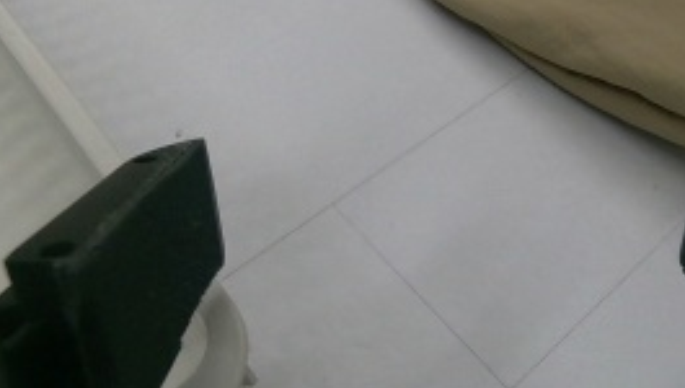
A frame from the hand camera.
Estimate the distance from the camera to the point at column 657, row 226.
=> 19.5 cm.
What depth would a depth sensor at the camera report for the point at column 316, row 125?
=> 23.5 cm.
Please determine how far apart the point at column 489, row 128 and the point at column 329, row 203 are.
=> 7.3 cm.
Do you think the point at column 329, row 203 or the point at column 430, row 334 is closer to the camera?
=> The point at column 430, row 334.
